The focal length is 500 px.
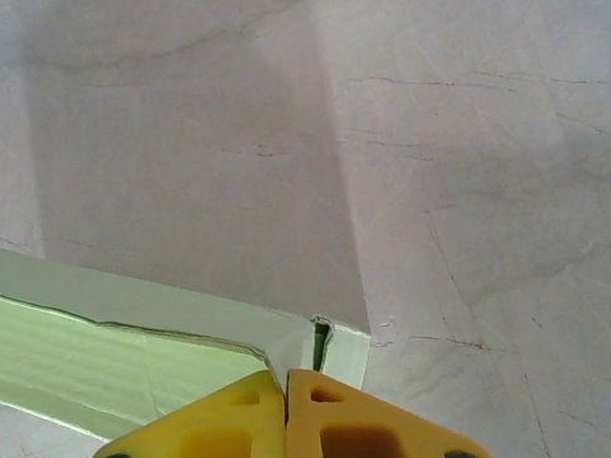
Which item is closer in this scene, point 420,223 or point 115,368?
point 115,368

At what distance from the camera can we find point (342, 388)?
0.083 m

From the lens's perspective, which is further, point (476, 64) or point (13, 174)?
point (13, 174)

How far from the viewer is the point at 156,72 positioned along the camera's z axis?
26.7 cm

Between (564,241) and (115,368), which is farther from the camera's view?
(564,241)

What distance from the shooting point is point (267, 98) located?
24.7 centimetres

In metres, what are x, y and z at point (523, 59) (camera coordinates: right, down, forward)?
(0.096, -0.075, 0.222)

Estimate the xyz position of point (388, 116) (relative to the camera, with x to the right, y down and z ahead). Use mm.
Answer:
(38, -52, 231)

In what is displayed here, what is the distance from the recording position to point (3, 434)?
24.2cm

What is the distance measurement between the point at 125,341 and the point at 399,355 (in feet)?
0.390

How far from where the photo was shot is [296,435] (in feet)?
0.224

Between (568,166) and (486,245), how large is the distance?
0.046 m

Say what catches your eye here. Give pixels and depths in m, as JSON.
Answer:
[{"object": "box", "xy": [68, 332], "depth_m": 0.132}]

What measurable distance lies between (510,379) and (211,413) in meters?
0.157

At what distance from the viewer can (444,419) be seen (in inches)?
7.86

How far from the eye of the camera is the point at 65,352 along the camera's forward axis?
0.426ft

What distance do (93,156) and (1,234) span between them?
0.068m

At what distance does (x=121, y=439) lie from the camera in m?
0.067
